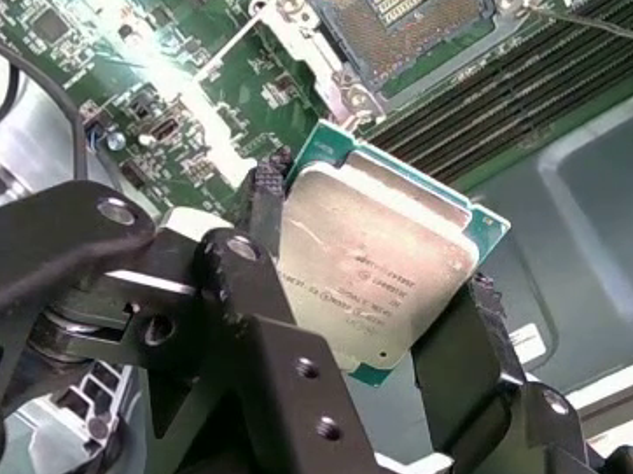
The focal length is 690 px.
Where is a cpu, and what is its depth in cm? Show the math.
Pixel: (371, 273)
Endpoints: (282, 212), (445, 307)
Apparent size = √((445 − 282)² + (307 − 212)²) = 189 px
Actual size ≈ 4.1 cm
Distance from the camera = focal length × actual size / apparent size = 690 × 4.1 / 189 = 15.0 cm
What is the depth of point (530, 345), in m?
0.230
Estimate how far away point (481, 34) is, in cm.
27.9
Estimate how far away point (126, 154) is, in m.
0.313
